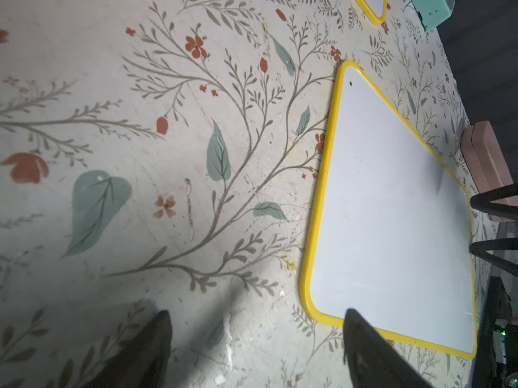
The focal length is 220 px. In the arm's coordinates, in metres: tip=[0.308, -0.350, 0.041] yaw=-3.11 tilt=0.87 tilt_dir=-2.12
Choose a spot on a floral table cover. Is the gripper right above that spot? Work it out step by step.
Floral table cover: at (134, 121)
Where the gripper would land: (231, 309)
Gap right in the image ≈ -0.053 m
Gap up in the image ≈ 0.083 m
Image right, in the arm's axes = (cos(yaw), sin(yaw)) = (cos(-3.11), sin(-3.11)) = (-1.000, -0.032)
Image up, in the arm's axes = (-sin(yaw), cos(yaw)) = (0.032, -1.000)
Move = gap right × image right + gap up × image up = -0.053 × (-1.000, -0.032) + 0.083 × (0.032, -1.000) = (0.056, -0.081) m
Goal = tip + move = (0.308, -0.350) + (0.056, -0.081) = (0.364, -0.431) m
Distance to move = √(0.056² + (-0.081)²) = 0.098 m
Lined up (within 0.02 m)? 0.098 ≥ 0.02, so no
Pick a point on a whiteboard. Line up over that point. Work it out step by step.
Whiteboard: at (387, 259)
Where the gripper would land: (231, 309)
Gap right in the image ≈ 0.157 m
Gap up in the image ≈ 0.019 m
Image right, in the arm's axes = (cos(yaw), sin(yaw)) = (cos(-3.11), sin(-3.11)) = (-1.000, -0.032)
Image up, in the arm's axes = (-sin(yaw), cos(yaw)) = (0.032, -1.000)
Move = gap right × image right + gap up × image up = 0.157 × (-1.000, -0.032) + 0.019 × (0.032, -1.000) = (-0.156, -0.024) m
Goal = tip + move = (0.308, -0.350) + (-0.156, -0.024) = (0.152, -0.374) m
Distance to move = √((-0.156)² + (-0.024)²) = 0.158 m
Already lined up (within 0.02 m)? 0.158 ≥ 0.02, so no
